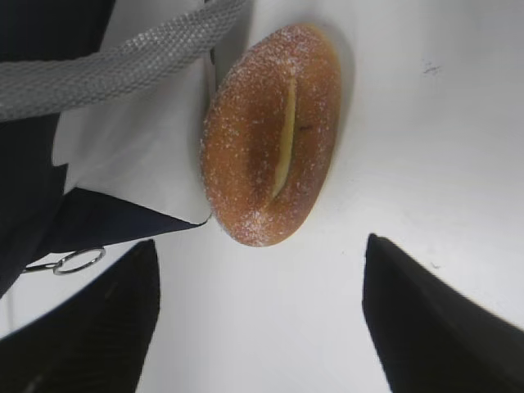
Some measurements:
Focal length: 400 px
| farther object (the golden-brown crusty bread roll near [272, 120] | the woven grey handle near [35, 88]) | The golden-brown crusty bread roll. |
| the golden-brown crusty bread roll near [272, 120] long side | 111 millimetres. |
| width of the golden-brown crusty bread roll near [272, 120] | 63 millimetres. |
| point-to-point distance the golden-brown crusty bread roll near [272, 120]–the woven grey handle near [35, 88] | 96 millimetres. |
